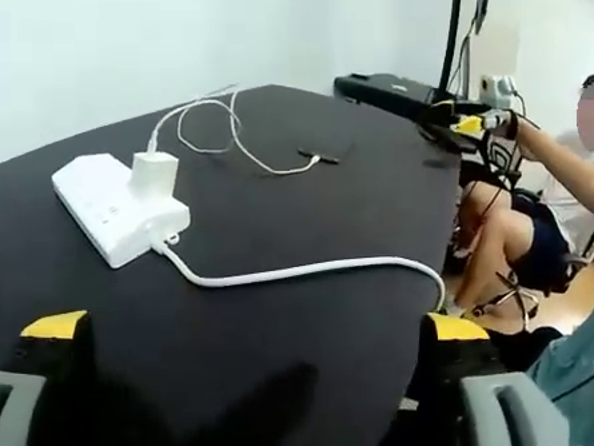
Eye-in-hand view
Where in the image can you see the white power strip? column 119, row 207
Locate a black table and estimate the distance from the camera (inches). column 259, row 326, 8.5 inches
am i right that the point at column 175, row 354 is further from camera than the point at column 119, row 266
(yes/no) no
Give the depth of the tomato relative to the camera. not found
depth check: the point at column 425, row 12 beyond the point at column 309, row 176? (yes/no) yes
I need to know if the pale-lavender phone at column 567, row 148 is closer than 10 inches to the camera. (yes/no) no pale-lavender phone in view
